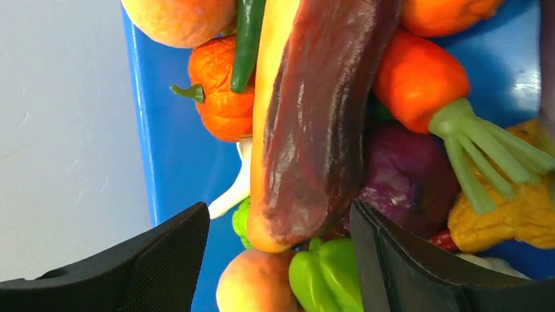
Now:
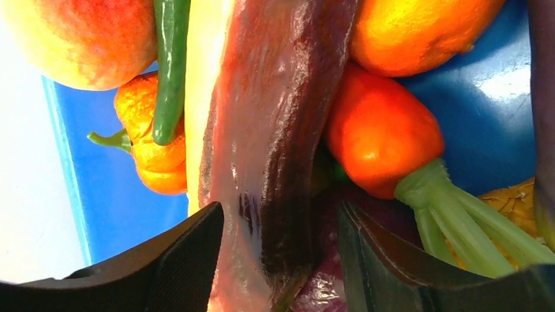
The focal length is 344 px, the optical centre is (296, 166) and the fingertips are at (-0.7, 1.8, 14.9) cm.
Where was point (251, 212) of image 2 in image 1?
[314, 139]
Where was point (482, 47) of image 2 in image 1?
[502, 15]
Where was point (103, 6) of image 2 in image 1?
out of view
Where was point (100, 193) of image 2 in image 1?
[166, 141]
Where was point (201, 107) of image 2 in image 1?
[273, 59]
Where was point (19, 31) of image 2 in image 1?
out of view
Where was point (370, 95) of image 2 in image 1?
[413, 49]
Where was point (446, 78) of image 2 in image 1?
[471, 41]
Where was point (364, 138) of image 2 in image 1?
[408, 80]
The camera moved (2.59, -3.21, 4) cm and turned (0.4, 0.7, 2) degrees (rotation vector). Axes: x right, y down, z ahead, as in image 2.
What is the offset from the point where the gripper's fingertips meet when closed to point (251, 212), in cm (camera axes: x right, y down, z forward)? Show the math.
Same point in image 1: (314, 139)
Lens distortion: small
Corrected for the turn = (314, 139) rotated by (-0.4, -0.7, -2) degrees = (309, 141)
Shift in y = 141 - 212 = -71 px
Pixels from centre = 141 - 166 = -25 px
Depth = (focal length × move down - pixels from centre × move ahead) / shift = (344 × (-3.21) - (-25) × 4) / (-71) = (-1104.24 - (-100)) / (-71) = -1004.24 / (-71) = 14.1 cm
Right of the camera = (x - centre x) × depth / focal length = (251 - 296) × 14.1 / 344 = -1.8 cm
Down from the camera = (y - centre y) × depth / focal length = (212 - 166) × 14.1 / 344 = 1.9 cm
From the fingertips = (right, down, depth) - fingertips = (-1.8, 1.9, 14.1) - (-0.7, 1.8, 14.9) = (-1.1, 0.1, -0.8) cm
If I closed now, would that point be between the fingertips? yes
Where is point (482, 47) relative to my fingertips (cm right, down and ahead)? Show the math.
Same point in image 1: (502, 15)
Lens distortion: small
Corrected for the turn = (502, 15) rotated by (-0.4, -0.7, -2) degrees = (490, 12)
Shift in y = 12 - 47 = -35 px
Pixels from centre = 12 - 166 = -154 px
Depth = (focal length × move down - pixels from centre × move ahead) / shift = (344 × (-3.21) - (-154) × 4) / (-35) = (-1104.24 - (-616)) / (-35) = -488.24 / (-35) = 13.9 cm
Right of the camera = (x - centre x) × depth / focal length = (482 - 296) × 13.9 / 344 = 7.5 cm
Down from the camera = (y - centre y) × depth / focal length = (47 - 166) × 13.9 / 344 = -4.8 cm
From the fingertips = (right, down, depth) - fingertips = (7.5, -4.8, 13.9) - (-0.7, 1.8, 14.9) = (8.2, -6.6, -1.0) cm
If I closed now, would that point be between the fingertips? no
